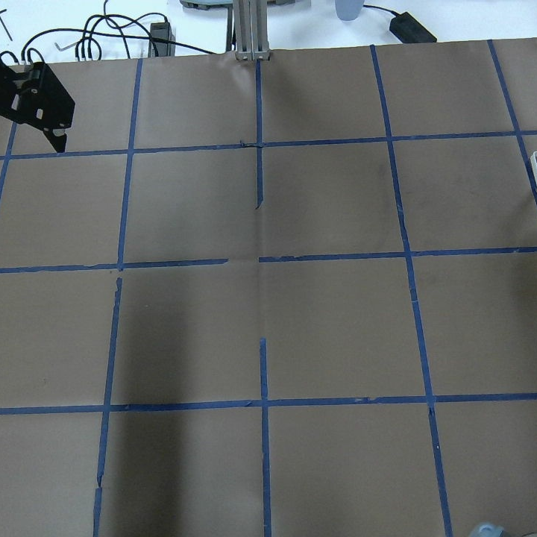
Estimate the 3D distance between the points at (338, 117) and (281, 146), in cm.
12.6
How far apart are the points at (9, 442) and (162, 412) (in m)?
0.231
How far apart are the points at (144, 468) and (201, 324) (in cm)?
23.0
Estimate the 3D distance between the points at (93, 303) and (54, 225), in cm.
17.7
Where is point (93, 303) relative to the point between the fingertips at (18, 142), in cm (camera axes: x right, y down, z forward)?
-2.2, 18.7, 33.2
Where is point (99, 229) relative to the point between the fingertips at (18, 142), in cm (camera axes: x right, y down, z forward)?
-2.9, 6.0, 39.2
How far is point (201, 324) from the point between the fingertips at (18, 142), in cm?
40.7
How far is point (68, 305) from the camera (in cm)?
86.9
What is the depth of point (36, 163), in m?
0.992
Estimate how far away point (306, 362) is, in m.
0.805
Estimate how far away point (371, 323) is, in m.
0.828
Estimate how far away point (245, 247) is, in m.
0.898
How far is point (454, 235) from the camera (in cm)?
88.1
